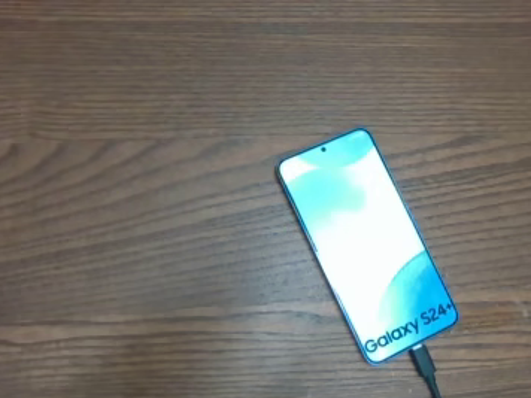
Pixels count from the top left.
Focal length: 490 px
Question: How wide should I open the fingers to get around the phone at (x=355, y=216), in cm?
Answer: about 7.5 cm

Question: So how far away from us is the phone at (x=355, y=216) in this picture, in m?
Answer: about 0.343 m

